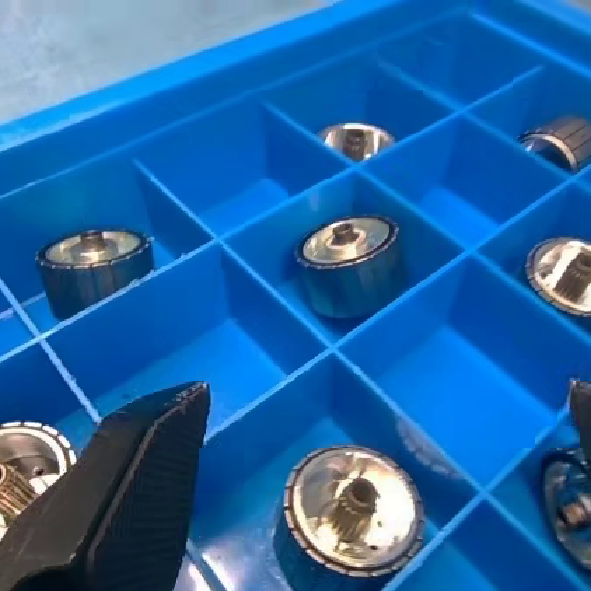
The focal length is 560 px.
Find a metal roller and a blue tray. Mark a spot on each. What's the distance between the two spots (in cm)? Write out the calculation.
Metal roller: pixel (350, 524), depth ≈ 13.0 cm
Blue tray: pixel (447, 356), depth ≈ 19.1 cm
Gap across the image ≈ 5.2 cm
Depth gap = 19.1 - 13.0 = 6.1 cm
Distance = √(gap across the image² + depth gap²) = √(5.2² + 6.1²) = 8.0 cm
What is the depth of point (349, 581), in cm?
12.5
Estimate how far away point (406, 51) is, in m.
0.226
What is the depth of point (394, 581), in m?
0.117
